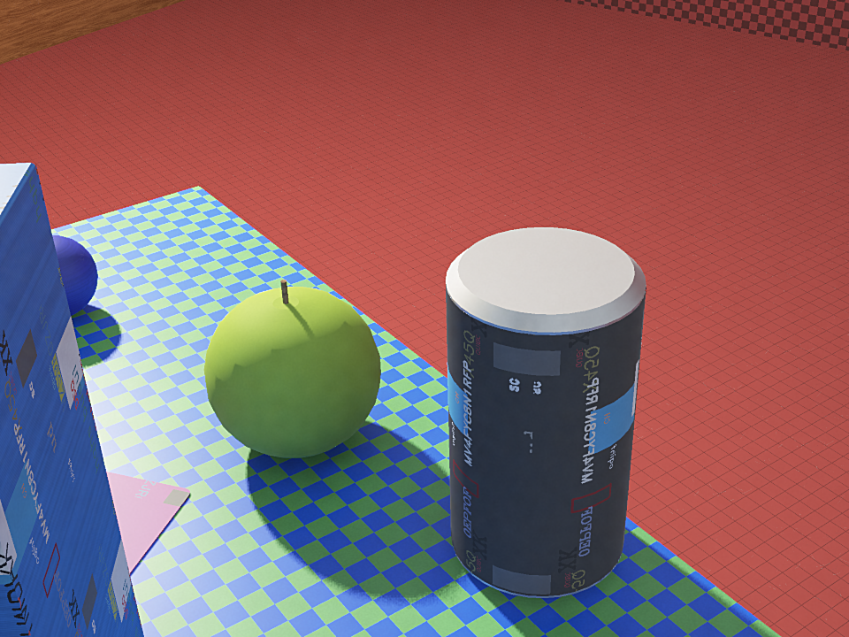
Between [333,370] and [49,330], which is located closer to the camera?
[49,330]

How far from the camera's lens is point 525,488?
1.255ft

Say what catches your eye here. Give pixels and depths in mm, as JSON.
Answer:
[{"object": "can", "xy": [541, 407], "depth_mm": 363}]

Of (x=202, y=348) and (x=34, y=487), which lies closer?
(x=34, y=487)

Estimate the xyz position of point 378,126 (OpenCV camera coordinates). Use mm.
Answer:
(-110, -452, 2677)

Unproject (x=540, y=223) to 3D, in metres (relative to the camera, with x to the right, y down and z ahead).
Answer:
(0.230, -0.188, 2.237)

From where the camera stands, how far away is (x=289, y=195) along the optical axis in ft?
7.79

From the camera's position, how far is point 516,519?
1.282ft

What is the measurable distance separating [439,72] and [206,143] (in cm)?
69.7

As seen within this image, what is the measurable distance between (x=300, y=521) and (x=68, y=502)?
19.1 cm

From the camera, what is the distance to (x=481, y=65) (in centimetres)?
301.7

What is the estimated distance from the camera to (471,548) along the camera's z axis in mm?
412

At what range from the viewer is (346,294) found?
6.649 feet

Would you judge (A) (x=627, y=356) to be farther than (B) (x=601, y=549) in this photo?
No

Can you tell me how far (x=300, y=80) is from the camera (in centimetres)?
295.9

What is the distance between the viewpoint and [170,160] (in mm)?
2546

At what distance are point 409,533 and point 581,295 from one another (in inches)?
5.42

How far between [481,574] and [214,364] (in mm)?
138
